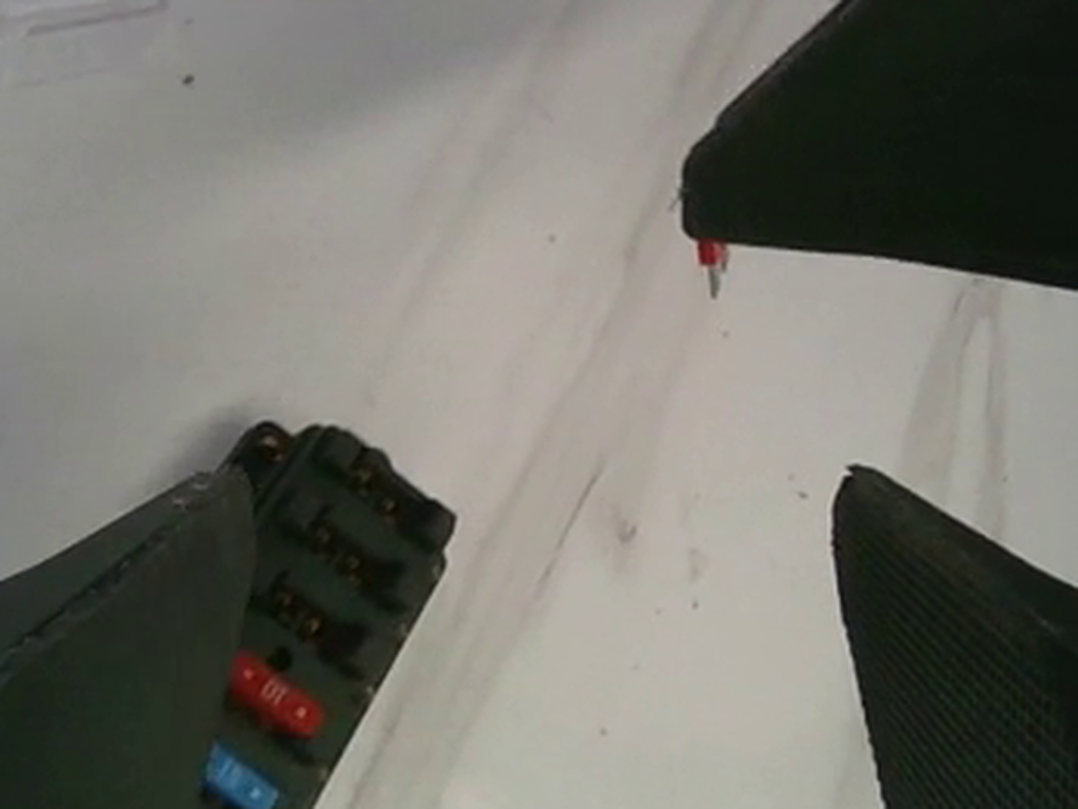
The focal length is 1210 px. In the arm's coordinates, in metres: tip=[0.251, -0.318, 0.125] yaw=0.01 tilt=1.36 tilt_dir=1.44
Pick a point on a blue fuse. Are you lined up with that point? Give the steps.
Blue fuse: pixel (236, 782)
Spot straight below the gripper: (181, 642)
Gap right in the picture ≈ 0.002 m
Gap up in the picture ≈ -0.029 m
Picture right, in the arm's axes = (cos(yaw), sin(yaw)) = (cos(0.01), sin(0.01)) = (1.000, 0.010)
Picture up, in the arm's axes = (-sin(yaw), cos(yaw)) = (-0.010, 1.000)
Move = gap right * picture right + gap up * picture up = 0.002 * (1.000, 0.010) + (-0.029) * (-0.010, 1.000) = (0.002, -0.029) m
Goal = tip + move = (0.251, -0.318) + (0.002, -0.029) = (0.253, -0.347) m
Length of the move = sqrt(0.002^2 + (-0.029)^2) = 0.029 m
Lined up (within 0.02 m)? 0.029 >= 0.02, so no
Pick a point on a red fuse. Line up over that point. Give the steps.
Red fuse: pixel (264, 690)
Spot straight below the gripper: (181, 642)
Gap right in the picture ≈ 0.005 m
Gap up in the picture ≈ -0.014 m
Picture right, in the arm's axes = (cos(yaw), sin(yaw)) = (cos(0.01), sin(0.01)) = (1.000, 0.010)
Picture up, in the arm's axes = (-sin(yaw), cos(yaw)) = (-0.010, 1.000)
Move = gap right * picture right + gap up * picture up = 0.005 * (1.000, 0.010) + (-0.014) * (-0.010, 1.000) = (0.005, -0.014) m
Goal = tip + move = (0.251, -0.318) + (0.005, -0.014) = (0.256, -0.332) m
Length of the move = sqrt(0.005^2 + (-0.014)^2) = 0.015 m
Lined up before moving (within 0.02 m)? 0.015 < 0.02, so yes
